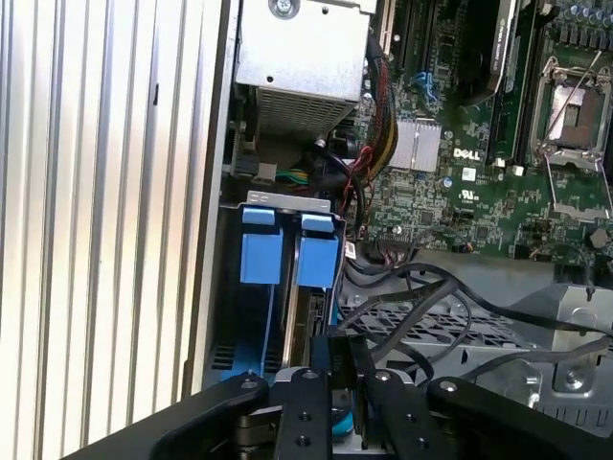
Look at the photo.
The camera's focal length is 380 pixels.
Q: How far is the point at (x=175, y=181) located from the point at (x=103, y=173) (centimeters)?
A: 6.0 cm
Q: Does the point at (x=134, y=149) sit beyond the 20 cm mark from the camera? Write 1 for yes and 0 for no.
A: 1
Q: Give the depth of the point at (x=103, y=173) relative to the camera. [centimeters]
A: 32.6 cm
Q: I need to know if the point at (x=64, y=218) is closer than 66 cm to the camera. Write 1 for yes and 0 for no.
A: 1
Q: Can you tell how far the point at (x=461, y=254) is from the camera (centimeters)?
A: 37.3 cm
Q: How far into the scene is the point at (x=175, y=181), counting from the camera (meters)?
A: 0.336 m
